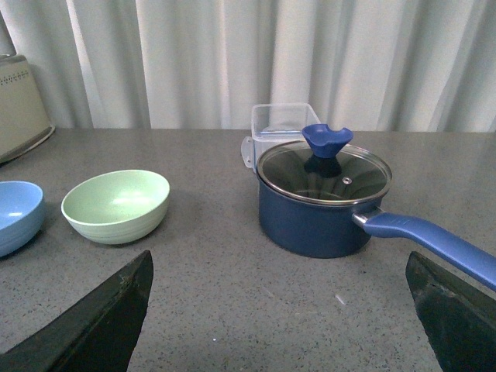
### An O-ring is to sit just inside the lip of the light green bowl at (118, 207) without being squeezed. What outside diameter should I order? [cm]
12.9

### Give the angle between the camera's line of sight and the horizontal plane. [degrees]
30

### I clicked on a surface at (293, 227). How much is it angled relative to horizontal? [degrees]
86

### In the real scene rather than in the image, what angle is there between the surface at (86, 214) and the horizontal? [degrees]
62

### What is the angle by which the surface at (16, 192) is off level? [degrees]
58

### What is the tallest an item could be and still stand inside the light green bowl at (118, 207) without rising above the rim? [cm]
5.2

